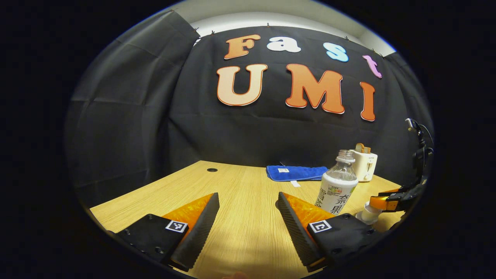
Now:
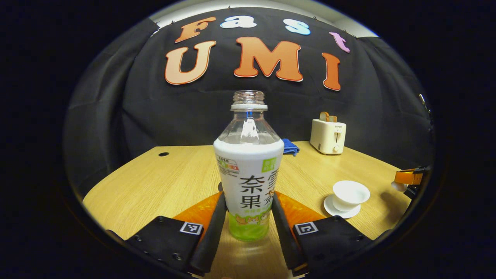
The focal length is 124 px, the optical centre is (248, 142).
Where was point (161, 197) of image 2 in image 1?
[222, 213]
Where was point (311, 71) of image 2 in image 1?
[351, 101]
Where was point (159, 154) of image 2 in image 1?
[207, 169]
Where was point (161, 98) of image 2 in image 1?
[214, 116]
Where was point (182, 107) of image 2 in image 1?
[235, 128]
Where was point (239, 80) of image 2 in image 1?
[289, 110]
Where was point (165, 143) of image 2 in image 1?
[210, 158]
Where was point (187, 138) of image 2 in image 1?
[235, 158]
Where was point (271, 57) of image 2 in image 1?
[318, 88]
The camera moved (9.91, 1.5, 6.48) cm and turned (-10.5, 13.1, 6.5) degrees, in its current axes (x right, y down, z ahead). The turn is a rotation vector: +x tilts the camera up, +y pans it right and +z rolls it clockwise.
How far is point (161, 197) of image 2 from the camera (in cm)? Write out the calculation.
In image 1: (222, 213)
Lens distortion: too large to triangulate
Depth by eye ≈ 21.2 cm
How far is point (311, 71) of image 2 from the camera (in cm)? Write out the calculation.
In image 1: (351, 101)
Lens distortion: too large to triangulate
Depth by eye ≈ 53.2 cm
